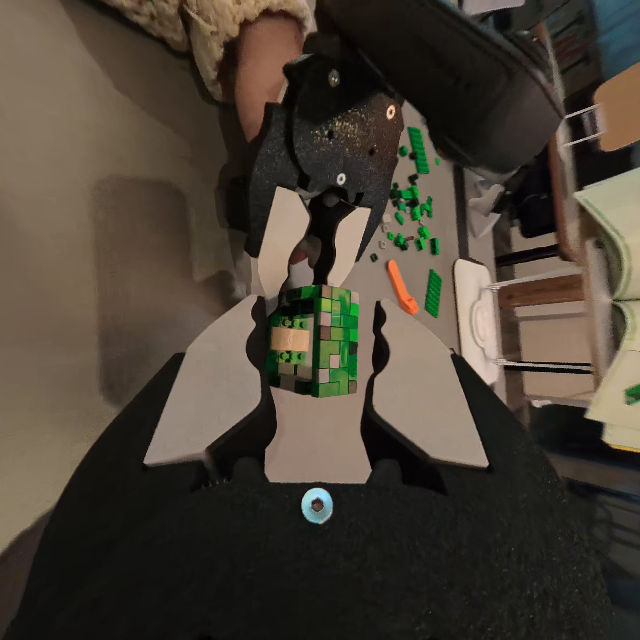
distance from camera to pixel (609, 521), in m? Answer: 2.503 m.
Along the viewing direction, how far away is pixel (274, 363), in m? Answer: 0.179 m.
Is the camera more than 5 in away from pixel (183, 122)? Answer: Yes.
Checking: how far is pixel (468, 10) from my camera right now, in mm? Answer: 2208 mm.
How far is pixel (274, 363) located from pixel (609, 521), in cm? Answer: 403.0 cm.
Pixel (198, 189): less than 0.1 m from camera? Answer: No.
